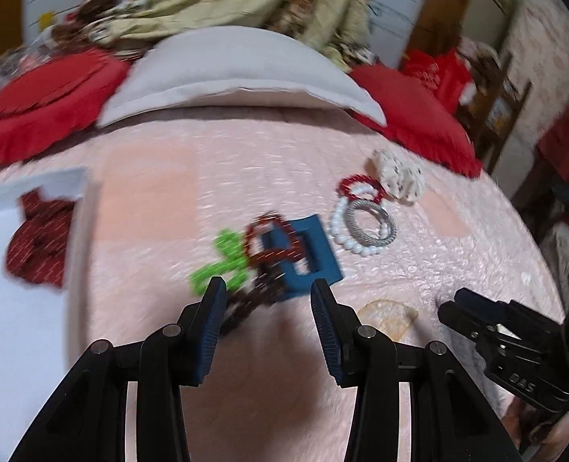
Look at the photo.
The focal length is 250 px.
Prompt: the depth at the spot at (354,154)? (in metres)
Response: 0.346 metres

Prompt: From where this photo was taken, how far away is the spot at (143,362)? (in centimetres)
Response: 5.7 centimetres

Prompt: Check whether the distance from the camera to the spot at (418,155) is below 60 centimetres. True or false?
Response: True

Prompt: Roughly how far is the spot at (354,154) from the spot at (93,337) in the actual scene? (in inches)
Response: 14.8 inches

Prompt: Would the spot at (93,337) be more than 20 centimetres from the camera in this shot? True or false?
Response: False

